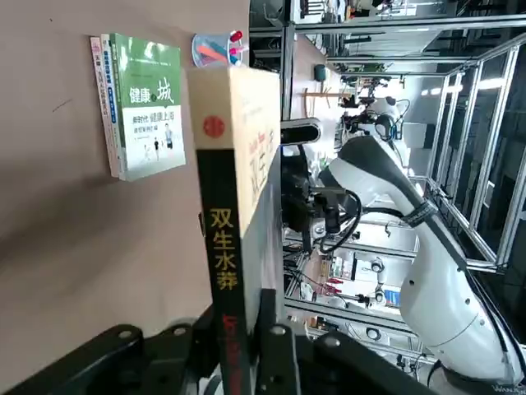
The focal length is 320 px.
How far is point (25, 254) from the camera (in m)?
0.442
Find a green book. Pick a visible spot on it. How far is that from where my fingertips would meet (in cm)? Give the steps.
Where the fingertips would meet: pixel (247, 305), depth ≈ 15.6 cm
Green book: pixel (146, 66), depth ≈ 56.4 cm
Ahead = object depth − fingertip depth = 56.4 − 15.6 = 40.8 cm
Right of the fingertips ≈ -20.1 cm
Down from the fingertips ≈ -29.2 cm
Distance = √(ahead² + right² + down²) = √(40.8² + (-20.1)² + (-29.2)²) = 54.0 cm
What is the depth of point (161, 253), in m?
0.754
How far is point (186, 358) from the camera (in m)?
0.090
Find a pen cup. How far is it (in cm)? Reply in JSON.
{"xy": [210, 48], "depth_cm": 78.3}
